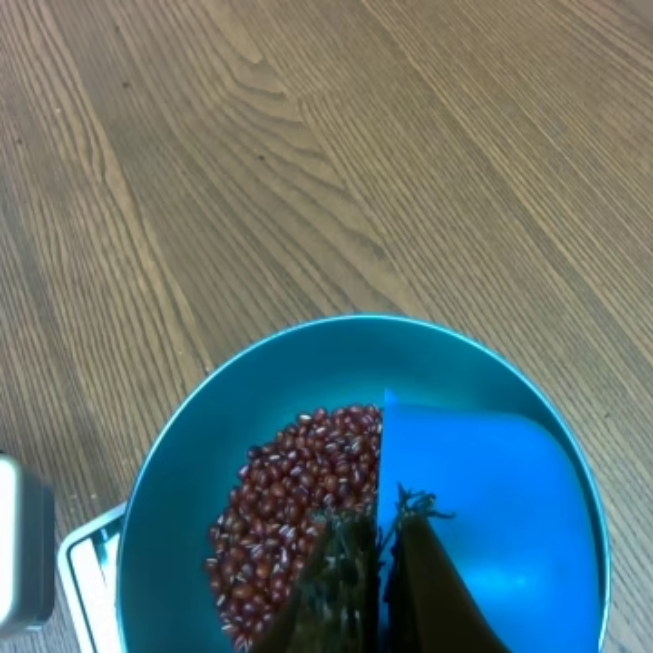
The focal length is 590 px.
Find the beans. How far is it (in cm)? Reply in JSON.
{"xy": [291, 499], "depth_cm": 25.1}
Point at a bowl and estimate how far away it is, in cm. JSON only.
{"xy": [173, 517], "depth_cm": 22.7}
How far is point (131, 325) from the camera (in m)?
0.348
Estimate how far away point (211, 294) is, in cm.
35.3
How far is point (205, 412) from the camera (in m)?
0.231
